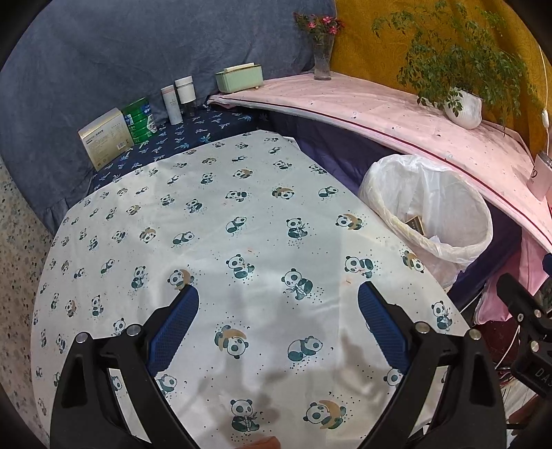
Operator: Say which is more distant from the camera: the point at (210, 78) or the panda-print bench at pixel (221, 221).
Robot: The point at (210, 78).
Operator: need distance the point at (333, 70) to the panda-print bench at pixel (221, 221)
Robot: 1.224 meters.
Operator: Say the depth of the point at (128, 263).
Robot: 0.257 meters.
Operator: Does the gap between the lens and the point at (417, 335) exceed 0.03 meters?
Robot: Yep.
Operator: Pick the nearer of the point at (391, 252) and the point at (109, 257).
Robot: The point at (391, 252).
Operator: Which of the point at (308, 217) and the point at (333, 70) is at the greater distance from the camera?
Robot: The point at (333, 70).
Operator: distance from the point at (391, 252) to the point at (308, 217)?
Robot: 0.120 meters.
